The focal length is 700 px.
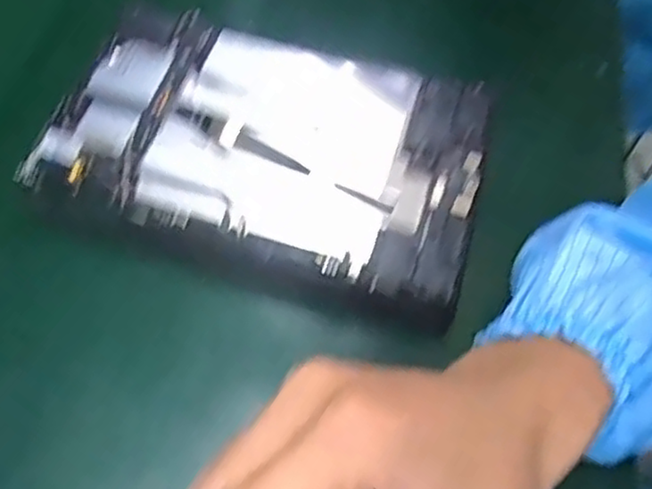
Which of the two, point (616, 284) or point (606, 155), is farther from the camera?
point (606, 155)

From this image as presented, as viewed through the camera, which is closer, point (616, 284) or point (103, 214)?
point (616, 284)

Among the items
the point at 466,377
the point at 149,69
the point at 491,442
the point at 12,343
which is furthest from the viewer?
the point at 149,69

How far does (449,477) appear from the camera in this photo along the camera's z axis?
0.213m

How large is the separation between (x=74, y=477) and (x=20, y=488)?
0.024m

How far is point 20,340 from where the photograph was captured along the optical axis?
352 millimetres

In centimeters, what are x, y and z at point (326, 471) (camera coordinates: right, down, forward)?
(0.0, 6.1, 19.4)

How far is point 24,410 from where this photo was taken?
0.338m

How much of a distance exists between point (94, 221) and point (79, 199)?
1.5cm

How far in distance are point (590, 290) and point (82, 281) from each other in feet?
0.810

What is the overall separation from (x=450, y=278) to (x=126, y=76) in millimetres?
224

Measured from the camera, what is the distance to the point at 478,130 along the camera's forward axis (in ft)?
1.318

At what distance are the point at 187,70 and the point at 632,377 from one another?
294mm

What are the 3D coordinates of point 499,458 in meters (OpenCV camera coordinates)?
(0.055, 0.068, 0.232)

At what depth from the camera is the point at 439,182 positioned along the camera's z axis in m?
0.386

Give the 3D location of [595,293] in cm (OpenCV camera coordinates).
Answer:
(10.4, 1.9, 28.2)

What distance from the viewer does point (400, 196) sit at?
38.1 centimetres

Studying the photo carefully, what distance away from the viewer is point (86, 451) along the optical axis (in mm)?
338

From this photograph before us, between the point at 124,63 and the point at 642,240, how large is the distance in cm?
29.9

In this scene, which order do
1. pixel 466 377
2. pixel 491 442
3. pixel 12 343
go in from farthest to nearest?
1. pixel 12 343
2. pixel 466 377
3. pixel 491 442

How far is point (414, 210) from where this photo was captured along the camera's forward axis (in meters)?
0.376

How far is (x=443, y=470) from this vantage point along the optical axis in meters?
0.213

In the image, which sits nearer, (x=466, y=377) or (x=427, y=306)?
(x=466, y=377)
